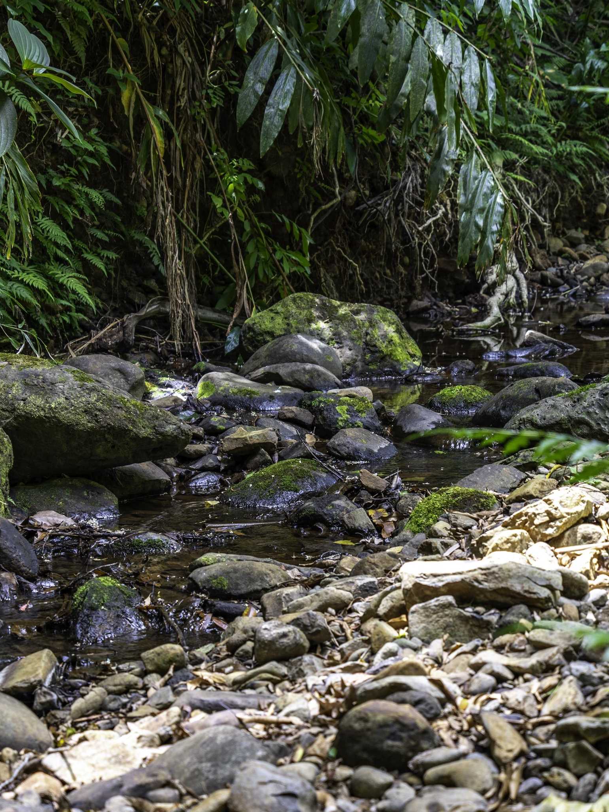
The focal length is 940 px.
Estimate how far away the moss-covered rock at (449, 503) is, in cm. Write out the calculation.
Endpoints: (404, 527), (495, 496)
Actual size ≈ 32.0 cm
Size in the image = sqrt((495 - 404)^2 + (527 - 496)^2) = 96 px
Distance = focal length * actual size / size in the image = 940 * 32.0 / 96 = 313.3 cm
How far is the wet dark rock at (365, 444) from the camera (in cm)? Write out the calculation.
Endpoints: (326, 444), (395, 446)
Actual size ≈ 31.9 cm
Size in the image = sqrt((395 - 326)^2 + (446 - 444)^2) = 69 px
Distance = focal length * actual size / size in the image = 940 * 31.9 / 69 = 434.6 cm
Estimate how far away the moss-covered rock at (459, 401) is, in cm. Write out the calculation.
Endpoints: (428, 401), (486, 401)
Actual size ≈ 31.5 cm
Size in the image = 486 - 428 = 58 px
Distance = focal length * actual size / size in the image = 940 * 31.5 / 58 = 510.5 cm
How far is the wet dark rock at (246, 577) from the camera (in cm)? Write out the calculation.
Endpoints: (190, 581), (292, 579)
Actual size ≈ 30.1 cm
Size in the image = sqrt((292 - 190)^2 + (581 - 579)^2) = 102 px
Distance = focal length * actual size / size in the image = 940 * 30.1 / 102 = 277.4 cm
